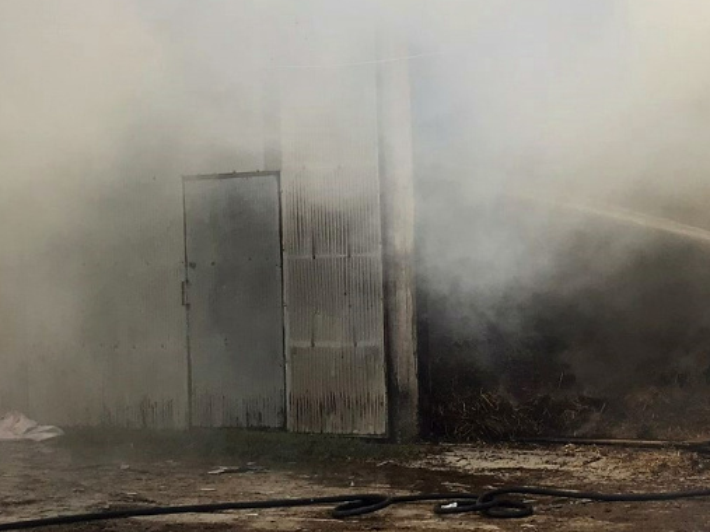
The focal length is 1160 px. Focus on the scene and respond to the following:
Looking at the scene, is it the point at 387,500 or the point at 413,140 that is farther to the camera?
the point at 413,140

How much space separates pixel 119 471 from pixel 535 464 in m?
2.76

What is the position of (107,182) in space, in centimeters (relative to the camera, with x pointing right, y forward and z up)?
(-197, 979, 68)

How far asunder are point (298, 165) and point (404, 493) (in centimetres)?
323

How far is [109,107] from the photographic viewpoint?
8689 mm

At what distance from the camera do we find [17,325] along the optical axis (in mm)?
10372

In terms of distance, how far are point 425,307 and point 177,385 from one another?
7.34ft

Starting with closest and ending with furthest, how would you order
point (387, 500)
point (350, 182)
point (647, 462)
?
point (387, 500) → point (647, 462) → point (350, 182)

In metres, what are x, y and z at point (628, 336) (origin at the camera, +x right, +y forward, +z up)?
(2.27, 9.49, -0.59)

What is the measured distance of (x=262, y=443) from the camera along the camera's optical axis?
903cm

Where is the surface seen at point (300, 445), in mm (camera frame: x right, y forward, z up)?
(-387, 8822, -1336)

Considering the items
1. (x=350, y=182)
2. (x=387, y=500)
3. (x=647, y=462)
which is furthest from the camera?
(x=350, y=182)

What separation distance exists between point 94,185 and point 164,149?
0.67 meters

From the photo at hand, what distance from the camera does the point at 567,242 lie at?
887 centimetres

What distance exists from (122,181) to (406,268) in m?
2.60

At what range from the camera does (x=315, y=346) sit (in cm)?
908

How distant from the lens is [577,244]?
8931 millimetres

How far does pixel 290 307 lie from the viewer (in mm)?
9232

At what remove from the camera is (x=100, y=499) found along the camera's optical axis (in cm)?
700

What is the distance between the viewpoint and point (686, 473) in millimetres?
7071

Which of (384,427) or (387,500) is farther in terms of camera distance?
(384,427)

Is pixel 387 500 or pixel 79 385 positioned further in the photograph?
pixel 79 385

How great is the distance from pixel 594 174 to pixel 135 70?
11.2 ft
